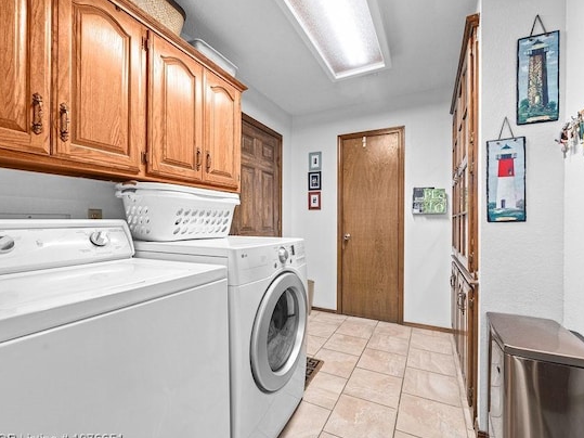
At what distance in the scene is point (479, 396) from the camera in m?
1.35

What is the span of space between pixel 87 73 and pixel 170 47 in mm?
541

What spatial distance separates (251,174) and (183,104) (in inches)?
50.4

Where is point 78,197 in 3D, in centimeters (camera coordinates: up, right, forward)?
(11, -112, 147)

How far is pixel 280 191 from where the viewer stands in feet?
11.0

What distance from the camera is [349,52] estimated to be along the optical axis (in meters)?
2.18

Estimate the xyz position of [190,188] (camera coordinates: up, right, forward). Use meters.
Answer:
(0.18, -0.58, 1.58)

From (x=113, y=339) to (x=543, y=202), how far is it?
178 centimetres

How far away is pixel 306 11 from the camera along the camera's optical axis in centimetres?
174

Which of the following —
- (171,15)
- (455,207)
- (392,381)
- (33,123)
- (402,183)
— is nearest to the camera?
(33,123)

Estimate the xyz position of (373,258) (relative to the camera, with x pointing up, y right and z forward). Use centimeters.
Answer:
(-46, 95, 309)

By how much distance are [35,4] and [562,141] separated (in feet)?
7.24

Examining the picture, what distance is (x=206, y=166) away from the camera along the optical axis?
182 centimetres

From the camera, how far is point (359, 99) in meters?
3.04

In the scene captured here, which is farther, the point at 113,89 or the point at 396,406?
the point at 396,406

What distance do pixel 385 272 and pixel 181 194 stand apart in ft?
7.83

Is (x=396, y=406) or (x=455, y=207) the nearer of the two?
(x=396, y=406)

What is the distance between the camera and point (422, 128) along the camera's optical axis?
2836mm

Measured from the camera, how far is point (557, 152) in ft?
4.04

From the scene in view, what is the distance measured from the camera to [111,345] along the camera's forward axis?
685 millimetres

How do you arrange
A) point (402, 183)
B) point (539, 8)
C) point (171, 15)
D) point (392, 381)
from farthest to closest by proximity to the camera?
point (402, 183)
point (392, 381)
point (171, 15)
point (539, 8)

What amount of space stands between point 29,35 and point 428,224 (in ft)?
10.1
